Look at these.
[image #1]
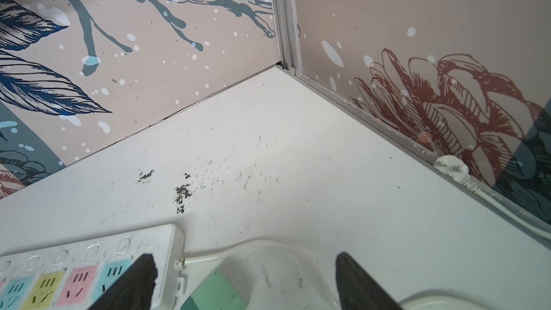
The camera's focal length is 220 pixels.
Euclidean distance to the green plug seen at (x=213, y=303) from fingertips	5 in
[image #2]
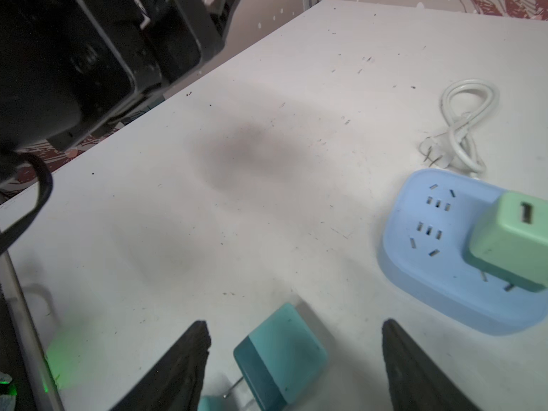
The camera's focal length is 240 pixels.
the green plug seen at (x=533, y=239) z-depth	4 in
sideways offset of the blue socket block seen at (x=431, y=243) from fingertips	4 in right
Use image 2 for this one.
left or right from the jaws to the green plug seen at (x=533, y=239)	right
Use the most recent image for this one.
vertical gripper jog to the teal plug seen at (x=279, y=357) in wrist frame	2 in down
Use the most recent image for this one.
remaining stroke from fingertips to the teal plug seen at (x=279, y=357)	1 in
